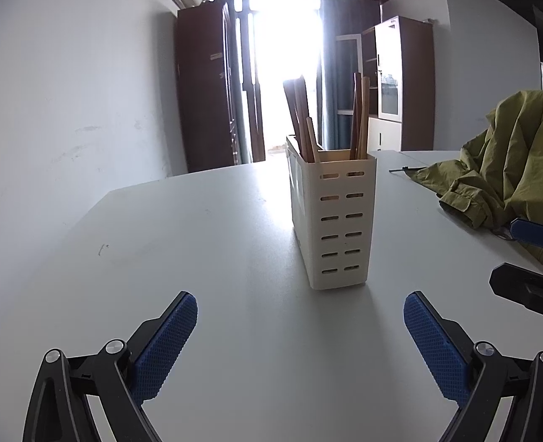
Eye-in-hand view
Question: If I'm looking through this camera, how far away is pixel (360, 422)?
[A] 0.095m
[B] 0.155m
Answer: B

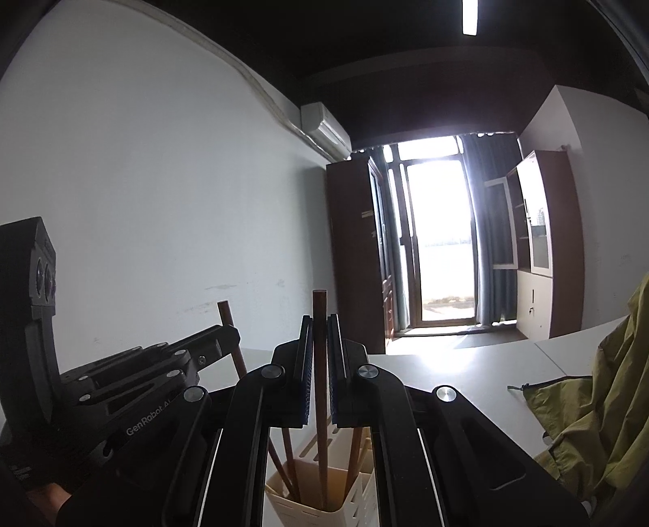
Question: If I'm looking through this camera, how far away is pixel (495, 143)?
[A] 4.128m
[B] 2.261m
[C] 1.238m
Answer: B

